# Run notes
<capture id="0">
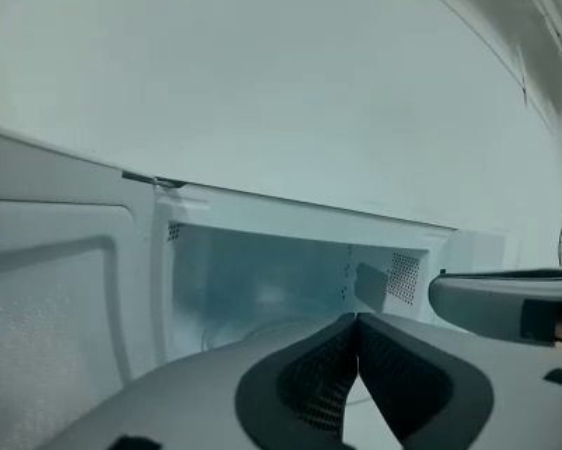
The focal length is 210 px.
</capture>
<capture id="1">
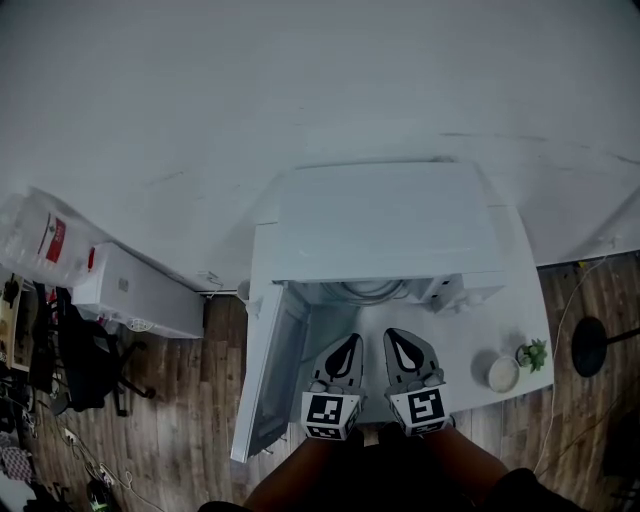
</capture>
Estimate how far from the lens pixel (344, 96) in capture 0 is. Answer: approximately 50.7 centimeters
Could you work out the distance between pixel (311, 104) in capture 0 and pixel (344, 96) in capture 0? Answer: approximately 10.2 centimeters
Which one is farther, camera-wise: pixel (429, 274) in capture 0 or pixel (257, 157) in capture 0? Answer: pixel (257, 157) in capture 0
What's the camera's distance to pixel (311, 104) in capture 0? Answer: approximately 49.9 centimeters
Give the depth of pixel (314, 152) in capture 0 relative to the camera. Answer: approximately 50.9 centimeters
